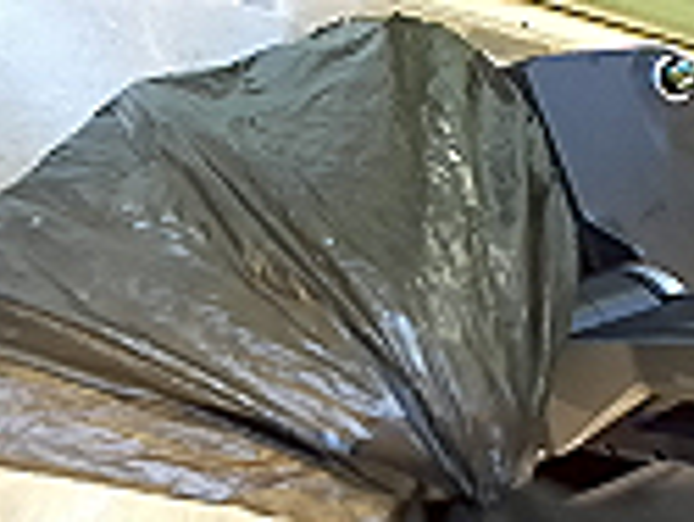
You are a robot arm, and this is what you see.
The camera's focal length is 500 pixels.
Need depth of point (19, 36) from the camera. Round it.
27 inches
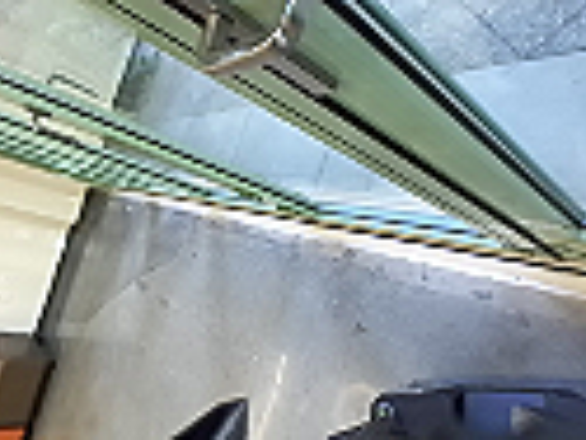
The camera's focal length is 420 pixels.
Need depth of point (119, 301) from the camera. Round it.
120 inches
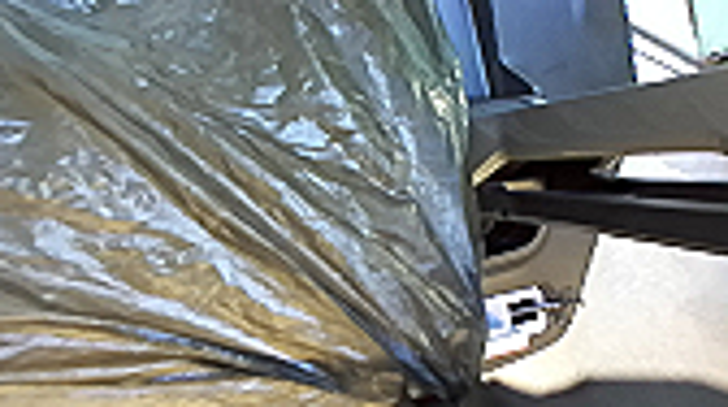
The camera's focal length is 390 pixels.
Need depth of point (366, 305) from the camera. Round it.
5 inches
